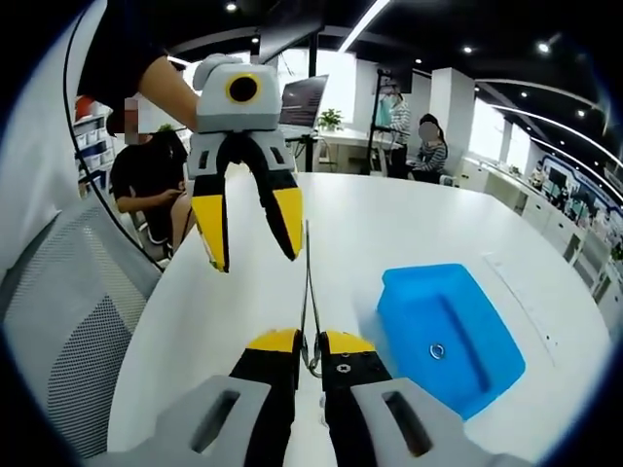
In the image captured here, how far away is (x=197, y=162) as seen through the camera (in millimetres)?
129

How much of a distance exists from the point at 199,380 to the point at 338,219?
0.346 metres

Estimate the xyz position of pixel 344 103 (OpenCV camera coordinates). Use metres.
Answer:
(0.640, -2.727, 3.515)

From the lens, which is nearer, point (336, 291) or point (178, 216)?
point (336, 291)

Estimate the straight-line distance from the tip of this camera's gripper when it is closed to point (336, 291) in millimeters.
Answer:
120

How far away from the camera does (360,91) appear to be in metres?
3.369

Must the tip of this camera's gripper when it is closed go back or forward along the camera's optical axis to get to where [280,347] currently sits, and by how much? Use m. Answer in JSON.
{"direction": "back", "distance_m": 0.042}

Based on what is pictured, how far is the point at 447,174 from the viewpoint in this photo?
1.835 m

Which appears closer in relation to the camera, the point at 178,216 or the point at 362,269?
the point at 362,269

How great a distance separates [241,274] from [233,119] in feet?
0.615

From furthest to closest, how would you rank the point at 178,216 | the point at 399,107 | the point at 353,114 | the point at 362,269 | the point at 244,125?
the point at 353,114 → the point at 399,107 → the point at 178,216 → the point at 362,269 → the point at 244,125

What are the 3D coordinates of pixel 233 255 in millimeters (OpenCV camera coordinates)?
(-117, 27, 287)

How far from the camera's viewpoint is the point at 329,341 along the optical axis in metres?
0.094

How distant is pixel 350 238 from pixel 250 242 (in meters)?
0.164

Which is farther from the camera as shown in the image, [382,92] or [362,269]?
[382,92]

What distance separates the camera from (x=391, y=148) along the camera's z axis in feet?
6.454

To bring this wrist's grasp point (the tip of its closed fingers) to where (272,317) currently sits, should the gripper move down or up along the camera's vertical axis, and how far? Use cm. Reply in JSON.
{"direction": "down", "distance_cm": 2.4}

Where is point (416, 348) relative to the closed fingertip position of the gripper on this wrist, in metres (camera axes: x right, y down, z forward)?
(0.079, 0.027, 0.006)

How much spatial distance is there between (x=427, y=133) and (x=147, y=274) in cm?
235.4

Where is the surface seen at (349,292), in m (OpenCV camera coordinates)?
(0.045, 0.067, 0.241)

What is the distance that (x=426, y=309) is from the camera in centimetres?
21.3

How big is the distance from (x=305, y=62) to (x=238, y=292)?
455.0 cm

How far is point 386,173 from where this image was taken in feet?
6.918

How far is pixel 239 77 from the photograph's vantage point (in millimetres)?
118

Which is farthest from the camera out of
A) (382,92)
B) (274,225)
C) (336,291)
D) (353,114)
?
(353,114)

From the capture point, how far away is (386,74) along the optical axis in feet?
4.280

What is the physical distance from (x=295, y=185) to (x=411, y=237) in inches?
11.41
